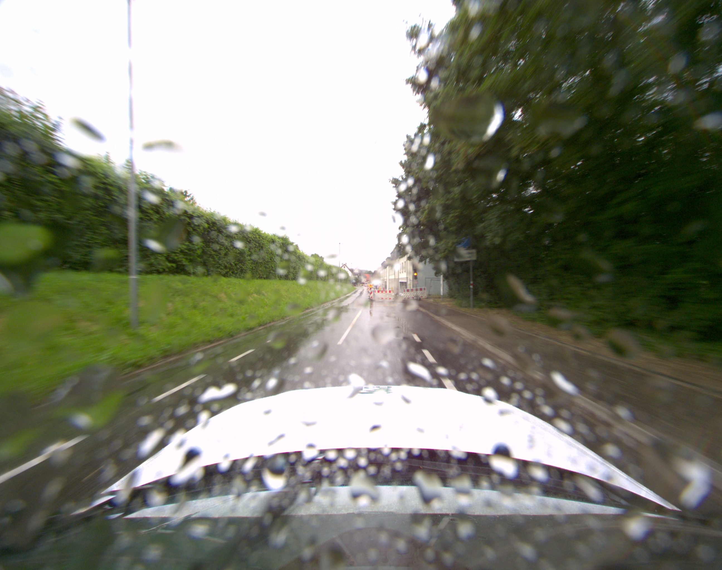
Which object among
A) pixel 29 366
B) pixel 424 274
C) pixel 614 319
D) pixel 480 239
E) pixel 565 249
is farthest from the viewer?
pixel 424 274

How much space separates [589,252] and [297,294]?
17.8 meters

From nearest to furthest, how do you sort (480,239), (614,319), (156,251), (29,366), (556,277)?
(29,366) < (614,319) < (556,277) < (156,251) < (480,239)

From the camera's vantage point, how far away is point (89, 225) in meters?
7.87

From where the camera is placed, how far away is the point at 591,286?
258 inches

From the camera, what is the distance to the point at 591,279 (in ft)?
21.7

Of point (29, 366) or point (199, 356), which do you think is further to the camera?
point (199, 356)

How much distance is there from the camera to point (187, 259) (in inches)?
491

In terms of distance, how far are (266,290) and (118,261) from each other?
272 inches

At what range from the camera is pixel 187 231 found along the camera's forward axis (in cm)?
1268

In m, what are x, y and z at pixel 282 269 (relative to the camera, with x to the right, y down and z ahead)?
(-7.72, -1.29, 25.04)

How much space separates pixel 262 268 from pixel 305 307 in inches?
229

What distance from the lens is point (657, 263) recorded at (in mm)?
5230

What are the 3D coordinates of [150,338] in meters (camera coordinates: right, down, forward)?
(-4.82, 1.22, 6.03)

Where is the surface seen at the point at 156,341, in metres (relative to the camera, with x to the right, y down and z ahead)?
(-4.75, 1.31, 6.13)

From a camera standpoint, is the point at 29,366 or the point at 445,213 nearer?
the point at 29,366

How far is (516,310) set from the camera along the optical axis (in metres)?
10.7

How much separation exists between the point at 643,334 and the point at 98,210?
15.3m

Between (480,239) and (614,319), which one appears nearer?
(614,319)

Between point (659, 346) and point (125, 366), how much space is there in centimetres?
996

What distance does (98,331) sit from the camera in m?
5.49

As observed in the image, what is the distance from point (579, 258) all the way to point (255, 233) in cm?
1848

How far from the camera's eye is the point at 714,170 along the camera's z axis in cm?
439
